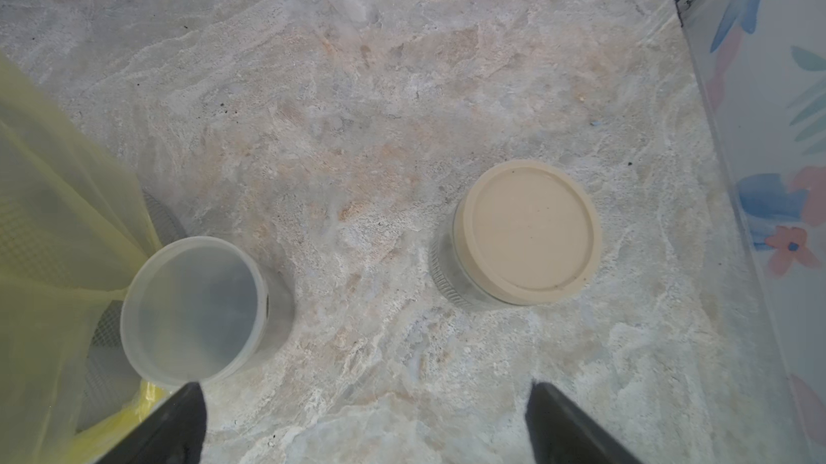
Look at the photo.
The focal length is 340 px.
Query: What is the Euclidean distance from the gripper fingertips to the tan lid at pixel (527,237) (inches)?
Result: 5.5 inches.
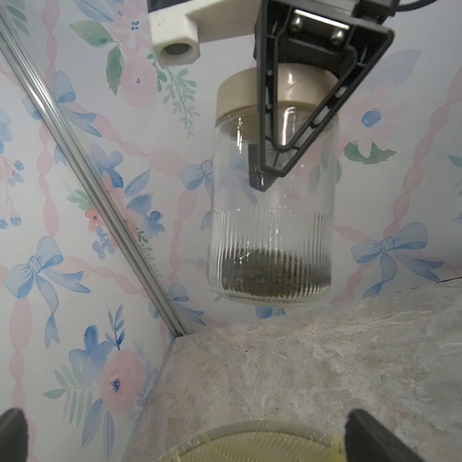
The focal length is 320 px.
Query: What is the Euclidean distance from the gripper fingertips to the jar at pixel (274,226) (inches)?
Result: 4.5 inches.
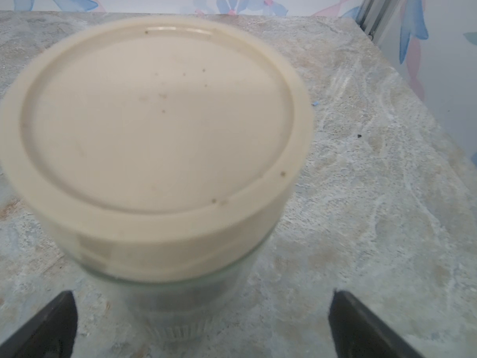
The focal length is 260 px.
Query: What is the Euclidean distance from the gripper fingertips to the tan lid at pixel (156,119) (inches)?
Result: 2.6 inches.
